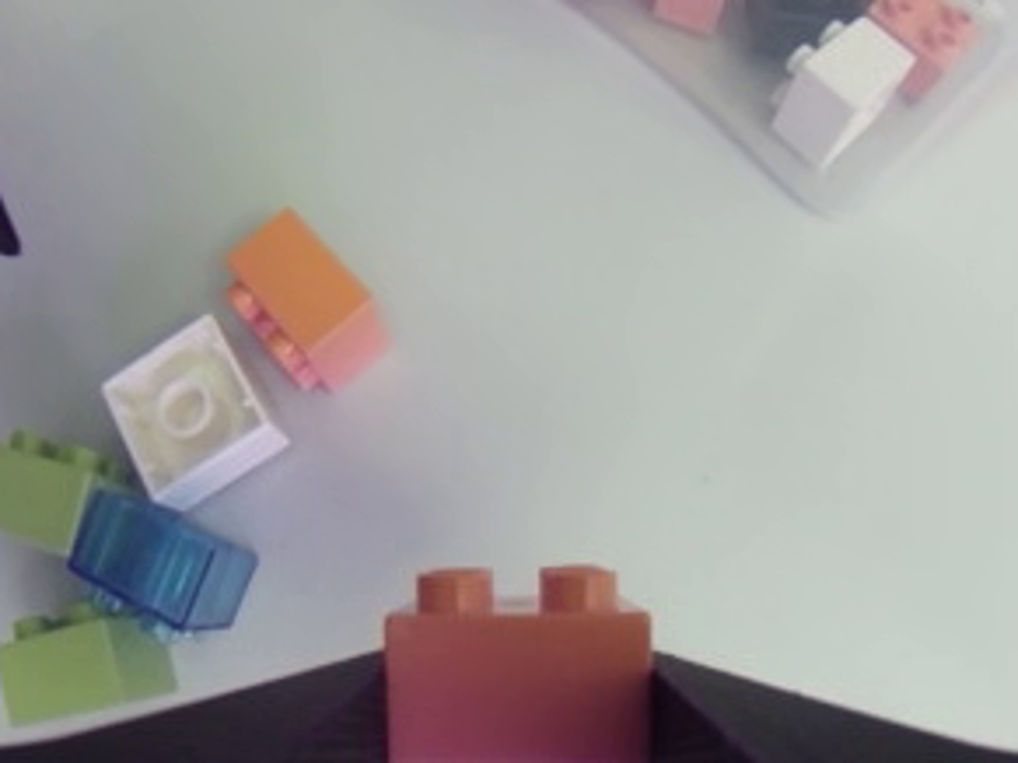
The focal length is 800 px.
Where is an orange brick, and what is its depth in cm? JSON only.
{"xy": [512, 673], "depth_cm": 9.2}
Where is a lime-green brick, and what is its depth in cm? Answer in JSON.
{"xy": [40, 477], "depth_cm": 15.0}
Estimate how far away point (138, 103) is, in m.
0.20
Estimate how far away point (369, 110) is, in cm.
20.5
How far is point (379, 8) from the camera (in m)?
0.21
